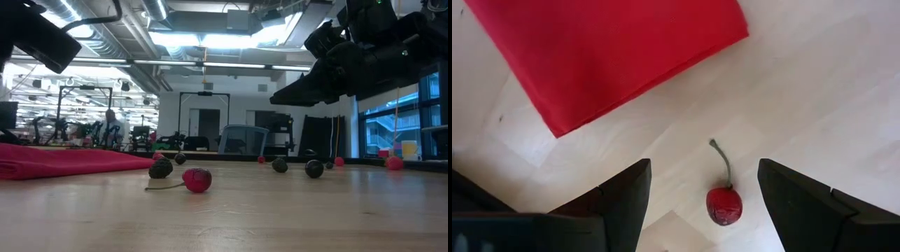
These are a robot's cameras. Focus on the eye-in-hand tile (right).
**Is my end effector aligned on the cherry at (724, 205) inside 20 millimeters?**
nope

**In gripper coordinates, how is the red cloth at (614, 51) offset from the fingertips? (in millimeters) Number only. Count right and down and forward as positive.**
[-38, -53, 9]

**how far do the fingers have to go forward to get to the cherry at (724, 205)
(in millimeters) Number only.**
16

